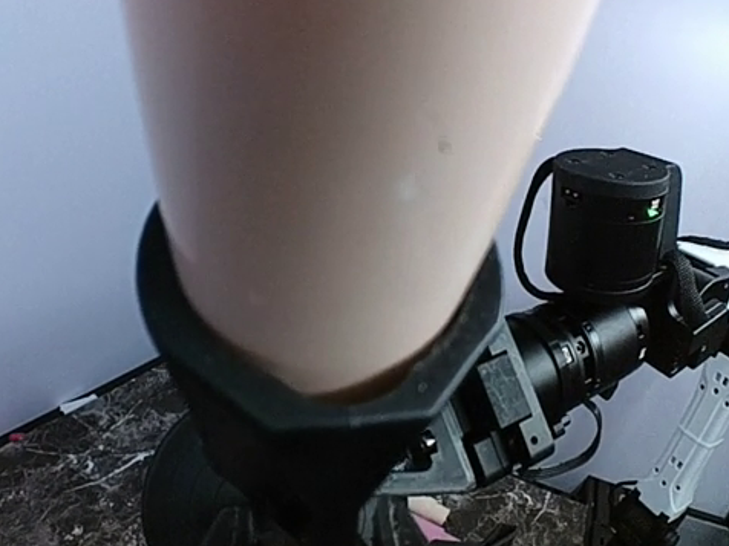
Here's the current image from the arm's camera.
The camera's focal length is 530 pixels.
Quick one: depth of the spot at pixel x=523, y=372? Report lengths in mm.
196 millimetres
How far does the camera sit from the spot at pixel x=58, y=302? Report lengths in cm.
60.7 centimetres
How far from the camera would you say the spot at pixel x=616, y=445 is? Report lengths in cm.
76.0 centimetres
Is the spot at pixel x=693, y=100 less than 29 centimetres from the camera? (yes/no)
no
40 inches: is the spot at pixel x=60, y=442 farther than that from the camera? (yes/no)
no
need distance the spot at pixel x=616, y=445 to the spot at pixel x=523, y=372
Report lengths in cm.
70.7 centimetres
